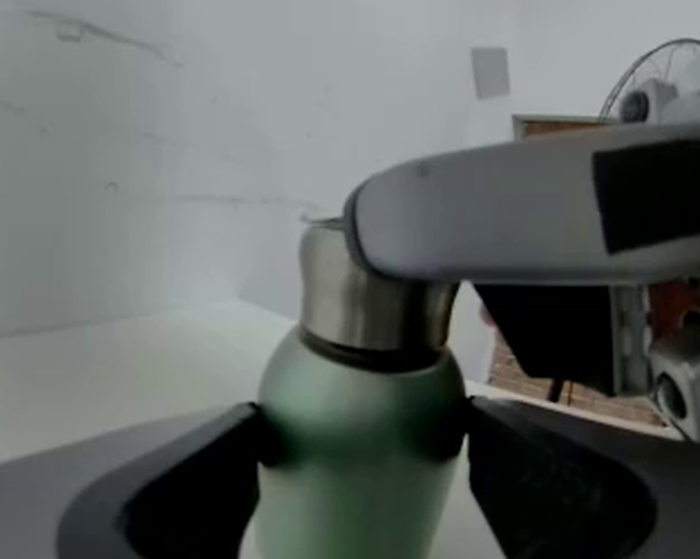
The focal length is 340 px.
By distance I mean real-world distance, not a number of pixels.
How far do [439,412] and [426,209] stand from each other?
6.9 cm

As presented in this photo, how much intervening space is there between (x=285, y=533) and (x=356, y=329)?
0.085 meters

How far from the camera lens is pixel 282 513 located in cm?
10.9

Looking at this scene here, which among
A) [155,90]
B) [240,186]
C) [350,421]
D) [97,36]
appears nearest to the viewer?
[350,421]

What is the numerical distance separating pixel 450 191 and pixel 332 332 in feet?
0.187

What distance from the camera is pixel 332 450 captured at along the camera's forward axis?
3.87 inches

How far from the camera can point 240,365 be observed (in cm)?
28.9

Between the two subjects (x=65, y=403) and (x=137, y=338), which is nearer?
(x=65, y=403)

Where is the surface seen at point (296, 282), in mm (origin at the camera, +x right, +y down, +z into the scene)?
(-89, 6, 554)

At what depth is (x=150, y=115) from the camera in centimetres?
29.6

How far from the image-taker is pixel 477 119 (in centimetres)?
129.9

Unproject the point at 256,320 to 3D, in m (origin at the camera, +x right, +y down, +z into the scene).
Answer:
(-0.110, 0.050, 0.391)

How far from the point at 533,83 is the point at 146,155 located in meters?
1.481

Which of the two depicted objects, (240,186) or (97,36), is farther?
(240,186)

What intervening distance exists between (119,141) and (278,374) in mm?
313

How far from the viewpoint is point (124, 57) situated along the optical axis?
252 millimetres

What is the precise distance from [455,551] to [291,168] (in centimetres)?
48.1

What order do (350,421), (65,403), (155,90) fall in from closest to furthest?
1. (350,421)
2. (65,403)
3. (155,90)

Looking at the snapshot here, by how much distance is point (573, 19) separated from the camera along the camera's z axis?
1.028 metres

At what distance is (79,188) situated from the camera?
258 mm

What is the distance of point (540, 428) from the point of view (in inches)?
3.44

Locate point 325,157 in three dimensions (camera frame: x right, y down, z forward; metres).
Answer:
(-0.042, -0.207, 0.548)

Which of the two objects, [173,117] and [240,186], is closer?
[173,117]
